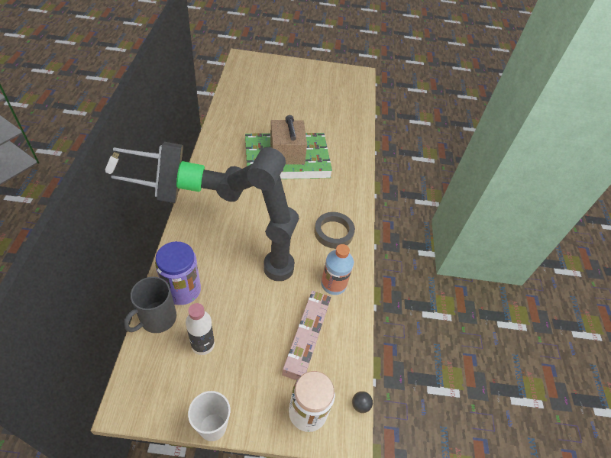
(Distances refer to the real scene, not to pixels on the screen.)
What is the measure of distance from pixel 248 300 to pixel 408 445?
1.058 metres

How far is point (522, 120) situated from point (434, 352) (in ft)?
3.321

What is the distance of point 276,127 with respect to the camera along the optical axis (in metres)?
1.326

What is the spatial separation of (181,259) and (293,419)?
39.8 cm

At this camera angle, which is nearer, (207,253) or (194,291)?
(194,291)

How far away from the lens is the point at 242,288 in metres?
1.118

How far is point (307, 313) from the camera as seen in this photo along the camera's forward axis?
3.453ft

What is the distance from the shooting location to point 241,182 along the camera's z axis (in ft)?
3.226

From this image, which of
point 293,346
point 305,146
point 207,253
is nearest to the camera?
point 293,346

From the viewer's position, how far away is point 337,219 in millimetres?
1261

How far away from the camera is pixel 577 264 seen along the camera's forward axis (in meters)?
2.366

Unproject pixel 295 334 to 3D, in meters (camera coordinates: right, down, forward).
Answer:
(-0.021, 0.231, 1.018)

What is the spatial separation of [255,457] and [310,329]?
909mm

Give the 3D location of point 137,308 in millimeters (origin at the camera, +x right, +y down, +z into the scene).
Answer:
(-343, 161, 949)

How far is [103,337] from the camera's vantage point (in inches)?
50.73

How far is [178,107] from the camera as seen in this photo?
66.83 inches

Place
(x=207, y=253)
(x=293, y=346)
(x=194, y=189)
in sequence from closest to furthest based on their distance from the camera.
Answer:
(x=293, y=346) → (x=194, y=189) → (x=207, y=253)

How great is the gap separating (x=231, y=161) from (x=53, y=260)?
22.67 inches

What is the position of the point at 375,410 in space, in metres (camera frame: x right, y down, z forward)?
(0.274, 0.711, 1.823)

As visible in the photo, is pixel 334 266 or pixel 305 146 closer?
pixel 334 266

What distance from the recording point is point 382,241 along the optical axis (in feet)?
7.688

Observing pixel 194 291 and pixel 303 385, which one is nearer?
pixel 303 385

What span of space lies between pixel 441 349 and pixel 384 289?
363 mm
